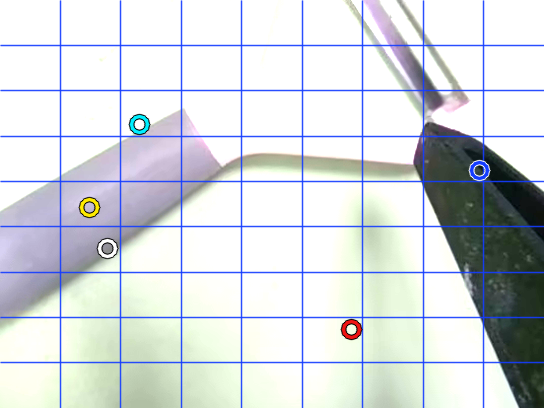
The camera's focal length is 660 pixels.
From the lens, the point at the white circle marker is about 161 mm away.
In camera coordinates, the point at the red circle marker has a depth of 174 mm.
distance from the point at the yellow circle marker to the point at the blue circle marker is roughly 87 mm
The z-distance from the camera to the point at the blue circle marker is 112 mm.
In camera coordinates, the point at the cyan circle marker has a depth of 168 mm.
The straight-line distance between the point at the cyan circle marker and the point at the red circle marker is 75 mm.
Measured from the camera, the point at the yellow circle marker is 154 mm away.
